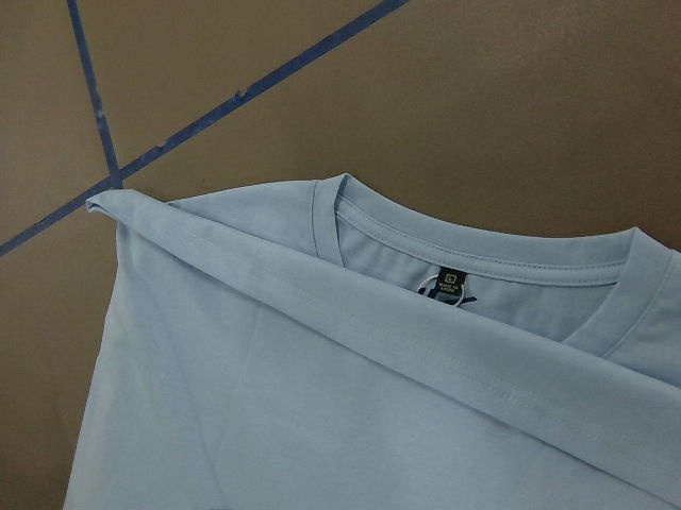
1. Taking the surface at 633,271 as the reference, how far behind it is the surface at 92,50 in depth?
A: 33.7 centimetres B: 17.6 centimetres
B
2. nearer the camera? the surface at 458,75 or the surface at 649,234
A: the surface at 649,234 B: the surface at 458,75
A
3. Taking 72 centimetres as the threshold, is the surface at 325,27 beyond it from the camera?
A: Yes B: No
B
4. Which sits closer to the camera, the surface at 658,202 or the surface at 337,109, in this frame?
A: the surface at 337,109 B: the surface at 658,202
B
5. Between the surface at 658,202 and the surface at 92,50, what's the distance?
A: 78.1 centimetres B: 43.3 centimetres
B
